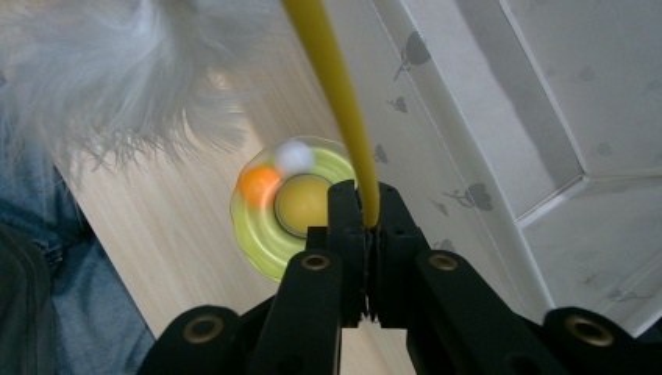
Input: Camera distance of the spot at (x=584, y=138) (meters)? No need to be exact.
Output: about 0.42 m
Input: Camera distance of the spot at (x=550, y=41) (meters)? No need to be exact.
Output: about 0.41 m
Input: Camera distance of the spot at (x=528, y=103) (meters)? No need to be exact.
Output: about 0.43 m
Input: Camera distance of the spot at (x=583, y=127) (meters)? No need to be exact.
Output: about 0.42 m
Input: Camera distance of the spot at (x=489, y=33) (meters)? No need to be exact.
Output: about 0.42 m
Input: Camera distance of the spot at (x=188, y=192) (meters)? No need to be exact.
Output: about 0.34 m
